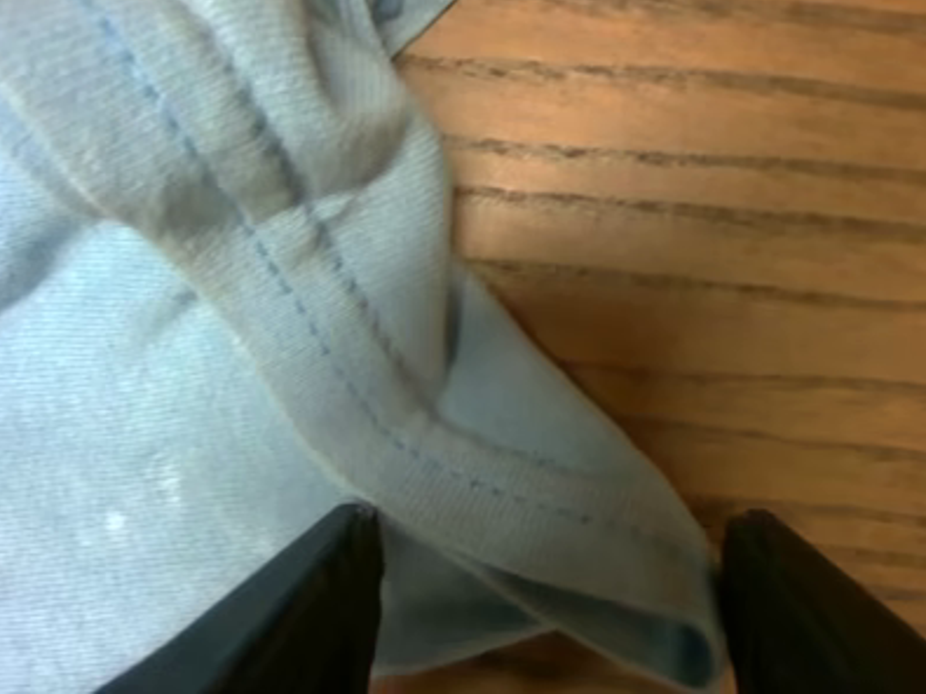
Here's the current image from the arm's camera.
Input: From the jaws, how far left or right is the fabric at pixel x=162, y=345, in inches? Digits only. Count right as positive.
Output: -2.1
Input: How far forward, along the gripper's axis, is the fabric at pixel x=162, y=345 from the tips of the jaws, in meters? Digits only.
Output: 0.019
